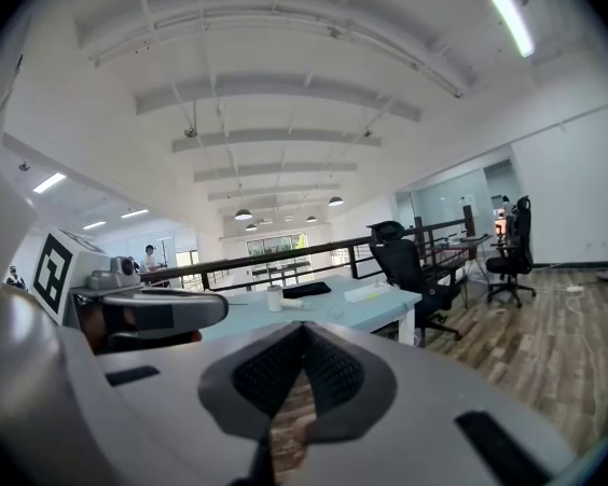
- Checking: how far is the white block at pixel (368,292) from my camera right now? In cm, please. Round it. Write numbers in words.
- seventy-one centimetres
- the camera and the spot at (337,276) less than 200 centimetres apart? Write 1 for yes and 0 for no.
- 1
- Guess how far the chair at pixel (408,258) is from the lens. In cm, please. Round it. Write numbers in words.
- one hundred one centimetres
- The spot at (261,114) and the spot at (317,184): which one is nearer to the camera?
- the spot at (261,114)
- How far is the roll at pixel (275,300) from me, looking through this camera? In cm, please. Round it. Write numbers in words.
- seventy-three centimetres
